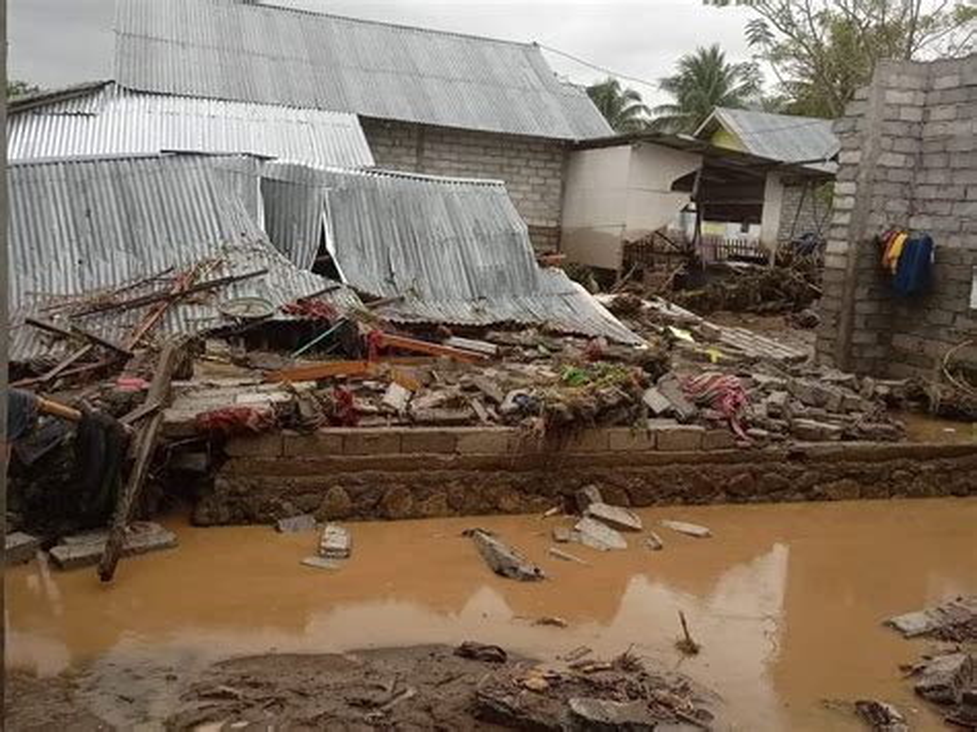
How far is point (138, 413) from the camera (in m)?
7.033
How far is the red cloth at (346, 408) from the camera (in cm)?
796.1
